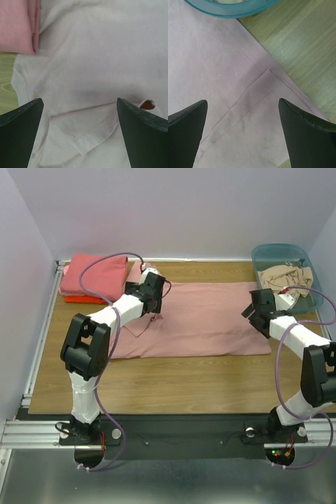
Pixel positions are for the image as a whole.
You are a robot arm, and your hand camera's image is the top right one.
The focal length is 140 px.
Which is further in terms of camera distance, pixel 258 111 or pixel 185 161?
pixel 258 111

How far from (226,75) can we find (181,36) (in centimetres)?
10.0

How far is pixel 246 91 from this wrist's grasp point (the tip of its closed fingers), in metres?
0.065

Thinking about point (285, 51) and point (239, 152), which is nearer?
point (285, 51)

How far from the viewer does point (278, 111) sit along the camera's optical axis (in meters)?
0.208

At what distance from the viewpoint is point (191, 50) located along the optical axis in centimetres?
22.3

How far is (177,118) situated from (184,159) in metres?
0.030

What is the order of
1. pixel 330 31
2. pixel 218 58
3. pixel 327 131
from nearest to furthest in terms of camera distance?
1. pixel 327 131
2. pixel 330 31
3. pixel 218 58

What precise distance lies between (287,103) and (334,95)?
10.3 cm

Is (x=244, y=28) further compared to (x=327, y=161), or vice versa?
(x=244, y=28)

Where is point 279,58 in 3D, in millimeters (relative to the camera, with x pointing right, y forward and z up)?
(40, 199, 37)

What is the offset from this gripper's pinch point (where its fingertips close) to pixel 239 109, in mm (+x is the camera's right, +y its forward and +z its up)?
(-9, 69, -19)

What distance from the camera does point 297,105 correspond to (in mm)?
202

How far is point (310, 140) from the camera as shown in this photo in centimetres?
7.7

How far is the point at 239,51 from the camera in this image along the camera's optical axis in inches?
8.22

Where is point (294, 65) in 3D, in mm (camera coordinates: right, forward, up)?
(60, 197, 25)

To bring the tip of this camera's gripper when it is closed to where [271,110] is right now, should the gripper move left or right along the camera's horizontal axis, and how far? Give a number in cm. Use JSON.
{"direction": "right", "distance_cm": 4.0}

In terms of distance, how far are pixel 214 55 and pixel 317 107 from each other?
17.2cm

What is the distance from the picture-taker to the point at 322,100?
0.195 metres

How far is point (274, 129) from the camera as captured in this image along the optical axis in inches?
8.34

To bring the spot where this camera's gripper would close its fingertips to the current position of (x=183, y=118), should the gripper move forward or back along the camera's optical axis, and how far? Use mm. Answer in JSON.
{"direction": "back", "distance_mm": 56}

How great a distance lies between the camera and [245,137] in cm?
22.2

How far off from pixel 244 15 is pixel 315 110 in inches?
6.18

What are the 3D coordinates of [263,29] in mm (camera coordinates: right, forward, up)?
(16, 199, 79)

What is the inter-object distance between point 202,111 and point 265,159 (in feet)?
0.481

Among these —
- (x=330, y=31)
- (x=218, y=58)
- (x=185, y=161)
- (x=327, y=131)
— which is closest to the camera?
(x=327, y=131)

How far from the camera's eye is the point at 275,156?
216mm
